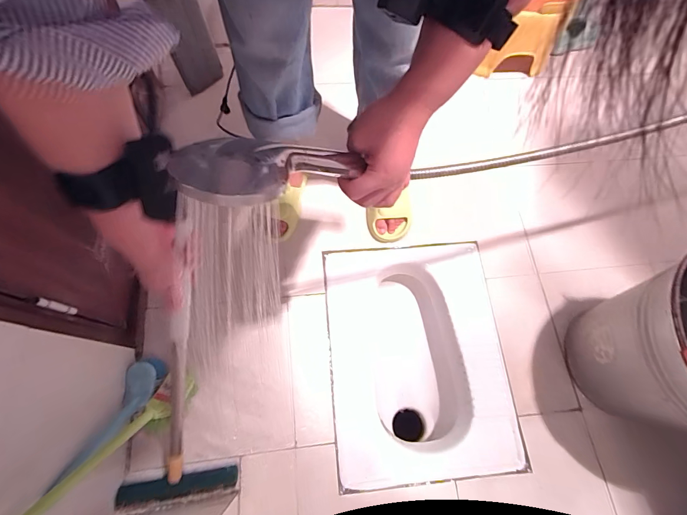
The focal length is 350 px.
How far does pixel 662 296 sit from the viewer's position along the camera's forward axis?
52.8cm

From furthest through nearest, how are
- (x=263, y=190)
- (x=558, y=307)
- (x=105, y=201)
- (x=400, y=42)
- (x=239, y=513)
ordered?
(x=558, y=307) → (x=239, y=513) → (x=400, y=42) → (x=105, y=201) → (x=263, y=190)

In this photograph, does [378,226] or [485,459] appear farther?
[378,226]

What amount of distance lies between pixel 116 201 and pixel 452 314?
2.284ft

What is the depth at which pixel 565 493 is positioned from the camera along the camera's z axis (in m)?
0.659

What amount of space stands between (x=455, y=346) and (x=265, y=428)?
1.451ft

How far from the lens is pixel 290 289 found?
791mm

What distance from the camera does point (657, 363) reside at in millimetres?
519

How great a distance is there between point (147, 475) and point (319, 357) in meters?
0.377

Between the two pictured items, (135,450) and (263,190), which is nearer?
(263,190)

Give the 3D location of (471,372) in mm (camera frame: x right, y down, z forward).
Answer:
(277, 249, 751)

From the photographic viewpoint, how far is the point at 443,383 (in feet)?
2.777

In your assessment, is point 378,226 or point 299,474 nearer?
point 299,474

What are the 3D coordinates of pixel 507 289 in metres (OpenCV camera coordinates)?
(0.394, 0.077, 0.835)

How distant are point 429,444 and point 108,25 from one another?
795mm

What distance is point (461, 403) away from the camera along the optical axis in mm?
760

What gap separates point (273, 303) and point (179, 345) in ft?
1.061

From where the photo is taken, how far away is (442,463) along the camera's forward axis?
68.3 cm

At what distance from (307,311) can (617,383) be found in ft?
1.946

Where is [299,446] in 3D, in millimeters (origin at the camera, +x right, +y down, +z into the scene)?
(-86, 367, 676)

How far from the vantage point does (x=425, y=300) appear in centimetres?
89.3

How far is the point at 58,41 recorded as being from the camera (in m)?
0.199

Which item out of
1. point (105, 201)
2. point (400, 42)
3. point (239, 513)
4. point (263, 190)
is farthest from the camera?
point (239, 513)
